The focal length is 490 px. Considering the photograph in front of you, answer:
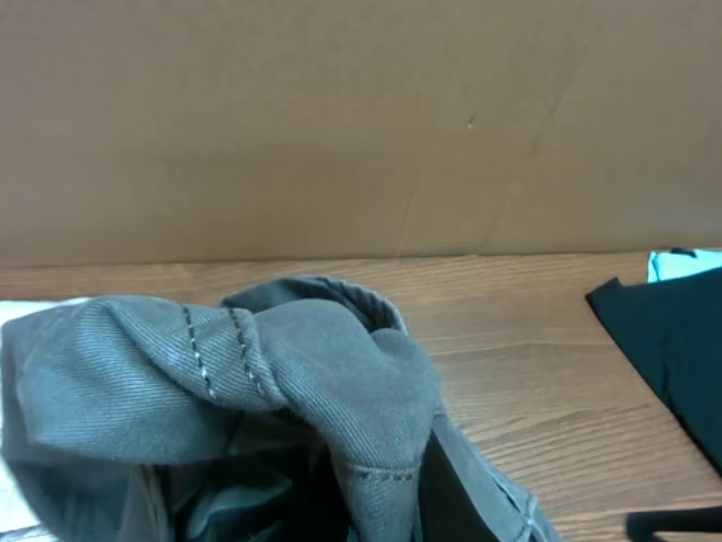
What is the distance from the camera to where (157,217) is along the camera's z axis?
60.7 cm

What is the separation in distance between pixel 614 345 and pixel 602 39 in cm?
42.7

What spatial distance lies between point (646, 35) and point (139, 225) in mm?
607

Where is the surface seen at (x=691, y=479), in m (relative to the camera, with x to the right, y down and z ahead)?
(0.422, 0.267, 0.594)

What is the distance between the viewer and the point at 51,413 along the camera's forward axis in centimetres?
8.5

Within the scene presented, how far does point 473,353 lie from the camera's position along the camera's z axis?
0.66 meters

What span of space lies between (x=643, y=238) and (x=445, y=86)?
0.51 m

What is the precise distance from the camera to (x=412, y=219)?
675mm

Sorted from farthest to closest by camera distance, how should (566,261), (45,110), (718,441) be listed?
(566,261) > (718,441) > (45,110)

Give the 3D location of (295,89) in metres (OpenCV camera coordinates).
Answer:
(-0.063, -0.177, 0.482)

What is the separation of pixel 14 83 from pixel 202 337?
1.592ft

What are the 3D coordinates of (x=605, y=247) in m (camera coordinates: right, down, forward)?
(0.415, -0.040, 0.804)

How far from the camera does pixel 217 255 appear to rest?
68.5cm

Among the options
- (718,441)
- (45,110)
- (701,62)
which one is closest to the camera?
(45,110)

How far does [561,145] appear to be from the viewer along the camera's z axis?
23.36 inches

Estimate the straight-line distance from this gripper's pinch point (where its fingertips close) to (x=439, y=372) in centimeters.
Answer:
56.2

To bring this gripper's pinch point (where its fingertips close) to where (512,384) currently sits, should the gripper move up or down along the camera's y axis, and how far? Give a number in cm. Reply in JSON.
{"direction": "down", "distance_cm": 11.8}

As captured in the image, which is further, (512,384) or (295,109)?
(512,384)

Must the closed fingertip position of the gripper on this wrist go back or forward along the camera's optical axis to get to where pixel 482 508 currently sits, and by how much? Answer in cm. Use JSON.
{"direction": "back", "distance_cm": 3.4}

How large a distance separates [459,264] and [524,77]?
31.3 cm

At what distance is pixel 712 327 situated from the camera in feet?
2.37

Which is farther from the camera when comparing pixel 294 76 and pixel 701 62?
pixel 701 62

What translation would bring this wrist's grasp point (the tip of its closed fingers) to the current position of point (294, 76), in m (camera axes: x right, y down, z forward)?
(-0.068, -0.220, 0.375)

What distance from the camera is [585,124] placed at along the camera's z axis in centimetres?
57.0

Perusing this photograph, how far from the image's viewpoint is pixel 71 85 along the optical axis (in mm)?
450

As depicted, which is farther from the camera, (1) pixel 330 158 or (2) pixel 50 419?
(1) pixel 330 158

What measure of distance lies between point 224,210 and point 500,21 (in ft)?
1.23
